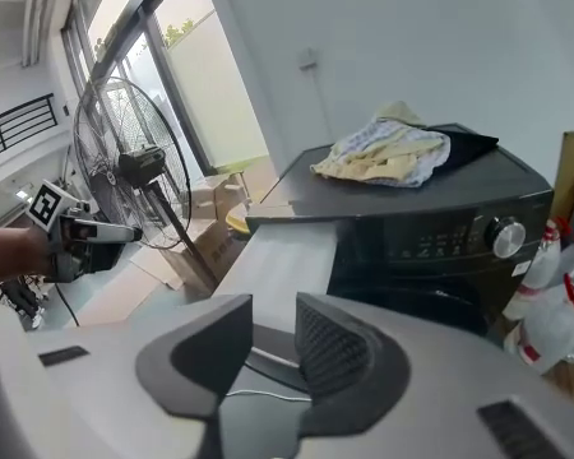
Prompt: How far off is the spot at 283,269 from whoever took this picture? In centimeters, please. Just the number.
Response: 32.0

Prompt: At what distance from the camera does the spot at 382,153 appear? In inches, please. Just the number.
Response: 14.6

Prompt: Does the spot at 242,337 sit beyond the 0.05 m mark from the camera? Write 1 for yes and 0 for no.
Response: 1

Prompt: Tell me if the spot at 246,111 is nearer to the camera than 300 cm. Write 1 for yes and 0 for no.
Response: 1

